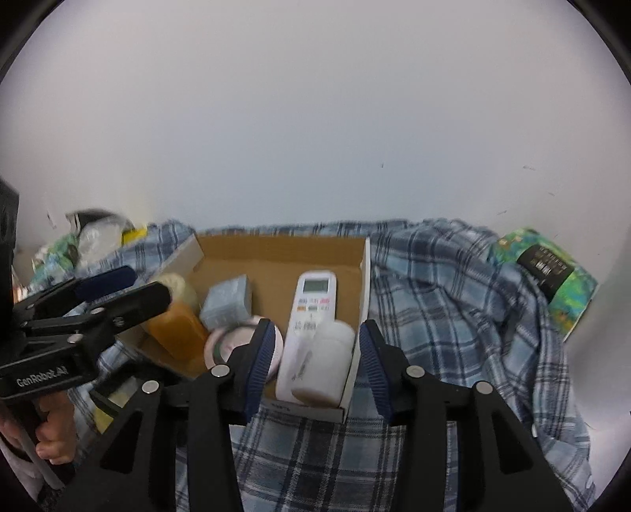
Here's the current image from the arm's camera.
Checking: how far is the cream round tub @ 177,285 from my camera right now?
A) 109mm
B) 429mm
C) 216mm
C) 216mm
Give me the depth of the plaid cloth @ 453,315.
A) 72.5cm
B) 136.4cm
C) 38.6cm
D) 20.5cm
D) 20.5cm
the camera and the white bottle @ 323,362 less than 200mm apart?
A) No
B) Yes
B) Yes
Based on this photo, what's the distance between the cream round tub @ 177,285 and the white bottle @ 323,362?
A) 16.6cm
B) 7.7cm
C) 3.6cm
A) 16.6cm
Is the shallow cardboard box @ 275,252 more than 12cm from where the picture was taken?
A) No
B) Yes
B) Yes
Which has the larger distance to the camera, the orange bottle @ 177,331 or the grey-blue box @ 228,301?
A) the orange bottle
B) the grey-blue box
B) the grey-blue box
